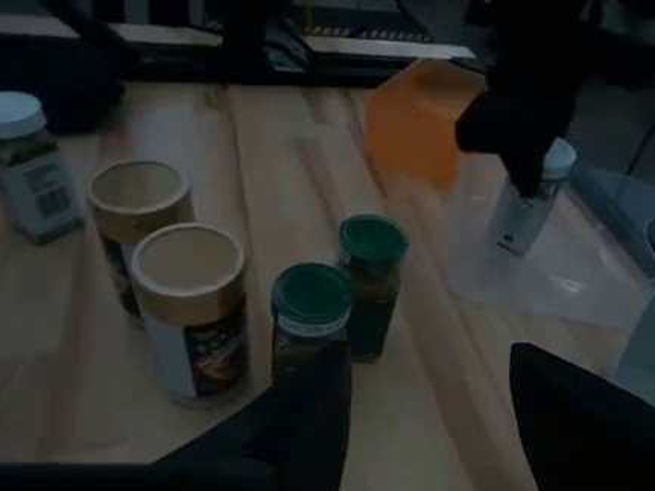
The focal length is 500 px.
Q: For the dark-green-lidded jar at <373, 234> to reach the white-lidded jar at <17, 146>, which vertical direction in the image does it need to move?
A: up
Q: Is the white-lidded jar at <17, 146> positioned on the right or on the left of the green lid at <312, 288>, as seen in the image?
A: left
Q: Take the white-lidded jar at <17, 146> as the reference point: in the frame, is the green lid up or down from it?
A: down
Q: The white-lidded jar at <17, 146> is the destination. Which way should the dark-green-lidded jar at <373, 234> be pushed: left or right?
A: left
